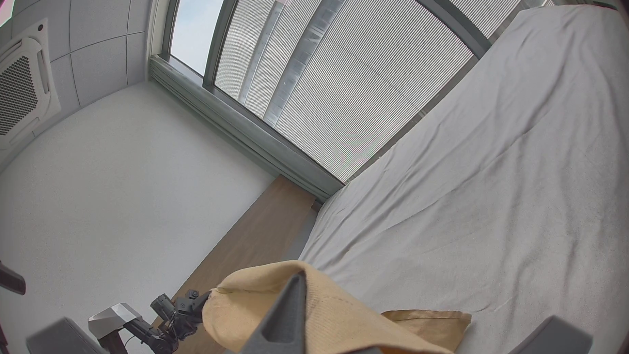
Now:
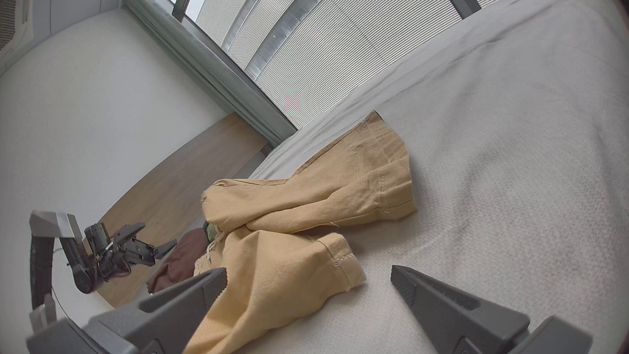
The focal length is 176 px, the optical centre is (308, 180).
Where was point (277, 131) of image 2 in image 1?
[323, 187]
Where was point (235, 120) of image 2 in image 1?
[283, 182]
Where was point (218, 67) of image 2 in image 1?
[261, 136]
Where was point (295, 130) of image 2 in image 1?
[342, 185]
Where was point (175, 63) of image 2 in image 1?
[215, 134]
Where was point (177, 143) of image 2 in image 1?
[235, 212]
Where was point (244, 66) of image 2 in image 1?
[283, 131]
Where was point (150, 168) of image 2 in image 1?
[215, 240]
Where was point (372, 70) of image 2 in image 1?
[405, 121]
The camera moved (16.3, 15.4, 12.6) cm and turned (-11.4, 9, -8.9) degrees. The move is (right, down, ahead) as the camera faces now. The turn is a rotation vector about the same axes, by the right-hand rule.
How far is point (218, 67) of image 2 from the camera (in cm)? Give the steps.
In image 1: (261, 136)
Lens distortion: too large to triangulate
Depth ~ 109.4 cm
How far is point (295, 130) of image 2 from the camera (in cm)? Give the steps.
In image 1: (342, 185)
Lens distortion: small
Without the rotation = (342, 185) rotated by (11.4, -9, 8.9) degrees = (316, 153)
Disparity in y = 153 - 130 = 23 px
Pixels from centre = 153 - 180 = -27 px
Depth = (focal length * move down - pixels from centre * move ahead) / disparity = (176 * 15.4 - (-27) * 12.6) / 23 = (2710.4 - (-340.2)) / 23 = 3050.6 / 23 = 132.6 cm
